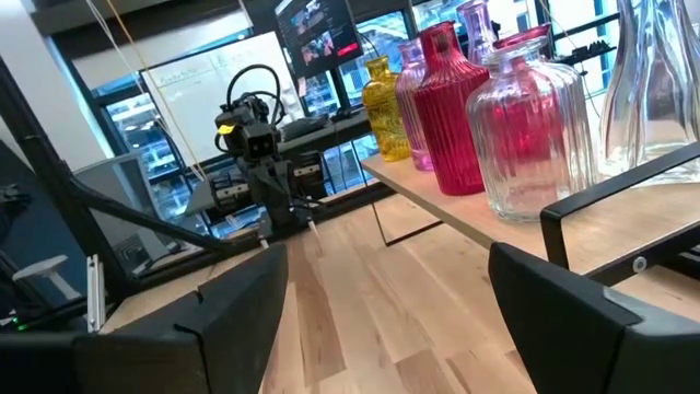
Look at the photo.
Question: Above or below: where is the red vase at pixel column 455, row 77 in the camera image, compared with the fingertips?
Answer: The red vase at pixel column 455, row 77 appears above the fingertips in the camera image.

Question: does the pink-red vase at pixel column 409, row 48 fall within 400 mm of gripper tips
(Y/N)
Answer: Y

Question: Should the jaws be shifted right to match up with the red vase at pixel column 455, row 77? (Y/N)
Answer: Y

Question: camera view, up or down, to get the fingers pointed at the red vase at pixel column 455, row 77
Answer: Looks like up.

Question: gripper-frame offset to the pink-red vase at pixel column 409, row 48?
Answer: The gripper should go 44 mm to the right, 71 mm up and 312 mm forward.

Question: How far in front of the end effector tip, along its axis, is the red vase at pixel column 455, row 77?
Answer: 176 mm along the approach axis.

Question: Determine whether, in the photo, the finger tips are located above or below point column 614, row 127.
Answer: In the photo, the finger tips are below point column 614, row 127.

